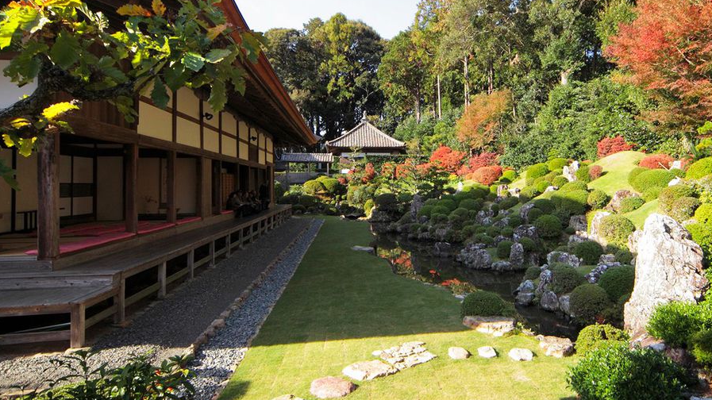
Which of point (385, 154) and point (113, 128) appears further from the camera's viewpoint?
point (385, 154)

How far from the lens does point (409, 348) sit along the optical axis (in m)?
5.17

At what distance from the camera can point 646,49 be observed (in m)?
13.0

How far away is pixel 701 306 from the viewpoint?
483cm

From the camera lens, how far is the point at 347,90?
143 feet

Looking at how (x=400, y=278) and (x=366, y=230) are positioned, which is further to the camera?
(x=366, y=230)

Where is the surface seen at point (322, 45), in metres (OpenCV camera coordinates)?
(-3.42, -16.72, 44.89)

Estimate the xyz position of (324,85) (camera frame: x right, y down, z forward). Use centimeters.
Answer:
(-317, -1222, 4426)

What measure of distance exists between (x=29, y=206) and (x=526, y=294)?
9795 millimetres

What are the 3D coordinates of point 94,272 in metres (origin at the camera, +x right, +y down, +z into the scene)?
(-3.03, 0.82, 5.27)

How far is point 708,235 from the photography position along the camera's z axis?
283 inches

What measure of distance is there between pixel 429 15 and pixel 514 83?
57.7 ft

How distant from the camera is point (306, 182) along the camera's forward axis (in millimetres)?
26525

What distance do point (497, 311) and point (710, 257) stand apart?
316 cm

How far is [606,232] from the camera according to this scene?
1007cm

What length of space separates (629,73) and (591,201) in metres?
6.74

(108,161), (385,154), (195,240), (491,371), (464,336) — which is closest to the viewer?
(491,371)

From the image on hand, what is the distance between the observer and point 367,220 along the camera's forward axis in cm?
2128

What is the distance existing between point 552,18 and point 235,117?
19446mm

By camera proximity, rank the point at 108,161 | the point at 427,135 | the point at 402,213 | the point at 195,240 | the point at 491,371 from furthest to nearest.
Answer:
the point at 427,135 > the point at 402,213 > the point at 108,161 > the point at 195,240 > the point at 491,371

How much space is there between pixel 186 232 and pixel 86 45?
306 inches

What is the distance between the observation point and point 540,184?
15.0 meters

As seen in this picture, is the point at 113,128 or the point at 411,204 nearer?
the point at 113,128
